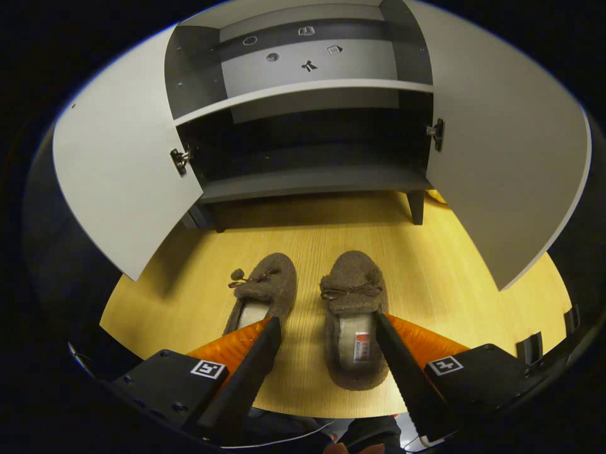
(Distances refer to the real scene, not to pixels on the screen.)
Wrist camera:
- how far the spot at pixel x=324, y=95 from the spot at pixel x=493, y=283
- 684 millimetres
- Which one is farther, camera-wise: the spot at pixel x=351, y=283 or the spot at pixel x=196, y=125?
- the spot at pixel x=196, y=125
- How far does the spot at pixel x=493, y=283 lie from the point of view of this shot?
- 232 millimetres
- Would you say the spot at pixel x=266, y=140 sits under 270 millimetres away from the camera? True or false?
- false
